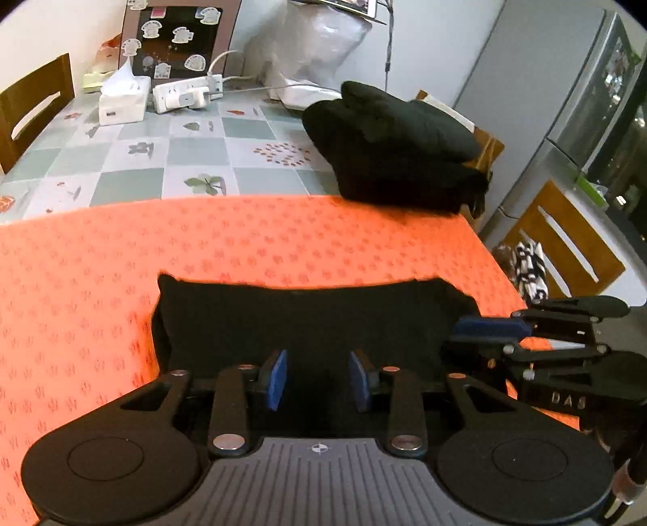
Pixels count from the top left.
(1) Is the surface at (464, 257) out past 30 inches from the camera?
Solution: Nope.
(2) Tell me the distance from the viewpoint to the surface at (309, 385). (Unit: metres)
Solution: About 0.195 metres.
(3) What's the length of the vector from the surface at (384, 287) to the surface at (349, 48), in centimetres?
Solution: About 54.1 centimetres.
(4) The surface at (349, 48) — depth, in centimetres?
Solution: About 51.3 centimetres.
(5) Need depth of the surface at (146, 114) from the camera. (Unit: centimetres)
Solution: About 45.5 centimetres.
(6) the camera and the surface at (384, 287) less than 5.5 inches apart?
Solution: Nope.
